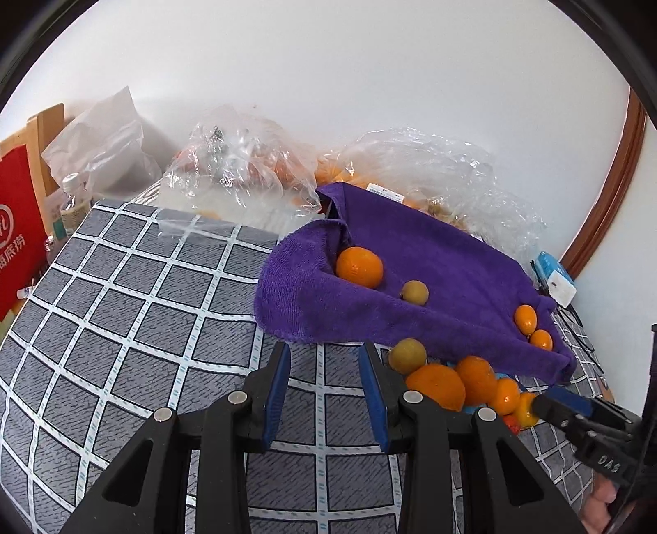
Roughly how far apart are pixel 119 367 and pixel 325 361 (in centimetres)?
13.5

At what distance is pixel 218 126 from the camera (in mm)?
261

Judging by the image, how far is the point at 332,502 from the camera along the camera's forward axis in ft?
0.307

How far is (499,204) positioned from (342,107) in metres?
0.336

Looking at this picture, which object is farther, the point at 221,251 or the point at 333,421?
the point at 221,251

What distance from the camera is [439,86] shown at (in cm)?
30.8

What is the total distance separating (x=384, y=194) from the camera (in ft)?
1.156

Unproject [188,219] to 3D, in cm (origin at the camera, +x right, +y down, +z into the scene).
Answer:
(-13.1, -6.2, 20.8)

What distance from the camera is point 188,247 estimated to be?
0.192 meters

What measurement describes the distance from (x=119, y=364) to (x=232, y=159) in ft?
0.793

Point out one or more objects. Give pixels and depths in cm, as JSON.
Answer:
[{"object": "purple towel", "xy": [431, 263], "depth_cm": 29.6}, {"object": "plastic bags", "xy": [410, 172], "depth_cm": 37.8}, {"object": "small greenish fruit", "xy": [415, 292], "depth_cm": 20.9}]

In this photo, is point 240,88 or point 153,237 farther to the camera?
point 240,88

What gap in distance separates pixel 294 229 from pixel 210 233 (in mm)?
83

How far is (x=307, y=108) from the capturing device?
0.355m

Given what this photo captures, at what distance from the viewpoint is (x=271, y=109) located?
355mm

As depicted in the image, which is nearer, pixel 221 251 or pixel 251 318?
pixel 251 318

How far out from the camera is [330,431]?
0.127 metres

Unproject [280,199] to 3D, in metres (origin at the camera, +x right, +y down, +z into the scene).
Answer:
(-0.049, -0.091, 0.254)
